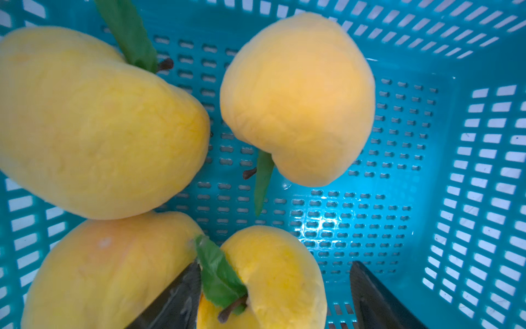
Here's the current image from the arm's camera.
lens-to-green leaf at [119, 14] distance (metres):
0.071
the green leaf at [119, 14] sideways correction (metres):
left: 0.058
tool-frame up/down offset to the green leaf at [119, 14] (metres):
up: 0.104
end effector tip to the teal basket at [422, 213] distance (metres):
0.154
